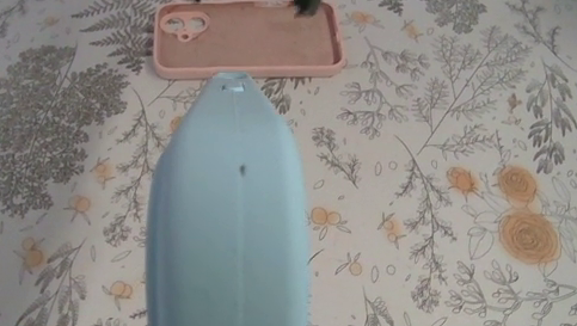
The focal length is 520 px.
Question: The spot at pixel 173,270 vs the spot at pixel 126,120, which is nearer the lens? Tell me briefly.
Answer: The spot at pixel 173,270 is closer to the camera.

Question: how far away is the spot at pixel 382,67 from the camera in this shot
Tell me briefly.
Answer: Close to 43.2 cm.

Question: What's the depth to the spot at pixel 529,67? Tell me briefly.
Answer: It's roughly 44.9 cm from the lens.

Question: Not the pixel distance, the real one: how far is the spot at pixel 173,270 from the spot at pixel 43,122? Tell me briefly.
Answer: About 34.7 cm.

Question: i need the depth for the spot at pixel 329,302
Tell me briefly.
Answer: Depth: 32.8 cm.

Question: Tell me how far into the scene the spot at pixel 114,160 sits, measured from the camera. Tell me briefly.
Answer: Approximately 36.0 cm.

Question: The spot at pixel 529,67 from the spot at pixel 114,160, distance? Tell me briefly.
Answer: Estimated: 34.0 cm.

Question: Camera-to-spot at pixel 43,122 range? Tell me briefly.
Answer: About 36.9 cm from the camera.

